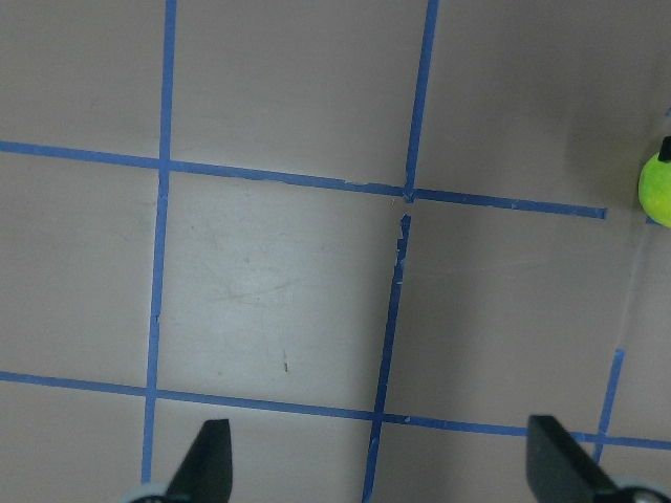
How far back from the lens is point (262, 107)?
The camera is 0.462 metres from point (262, 107).

What depth would a depth sensor at the camera report for point (192, 81)?
Roughly 0.458 metres from the viewpoint.

Looking at this photo, what's the depth of point (488, 352)?
It's 0.504 metres away.

Let me know the depth of point (557, 100).
The camera is 0.460 metres from point (557, 100).

depth of point (72, 203)
It's roughly 0.478 metres from the lens.

What's the straight distance from point (72, 203) over to point (262, 107)?
Approximately 0.211 metres.

